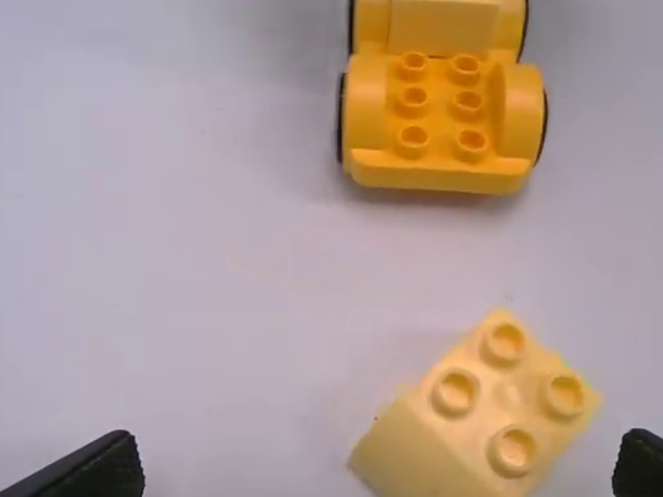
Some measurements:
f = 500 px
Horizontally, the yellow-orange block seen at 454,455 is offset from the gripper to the right.
